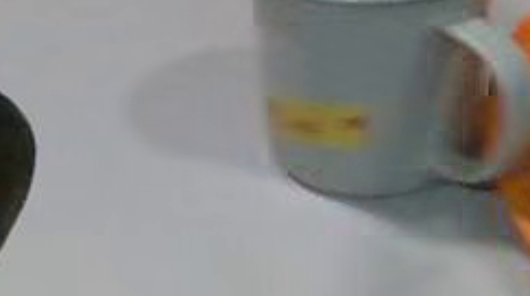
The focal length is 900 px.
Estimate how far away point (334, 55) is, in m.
0.279
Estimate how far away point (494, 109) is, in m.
0.319
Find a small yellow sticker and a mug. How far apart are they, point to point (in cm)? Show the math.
Small yellow sticker: pixel (321, 125), depth ~ 29.8 cm
Mug: pixel (380, 44), depth ~ 27.3 cm
Gap in the image plane ~ 3.0 cm
Depth gap = 29.8 - 27.3 = 2.5 cm
Distance = sqrt(gap in the image plane**2 + depth gap**2) = sqrt(3.0**2 + 2.5**2) = 3.9 cm
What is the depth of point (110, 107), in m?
0.378
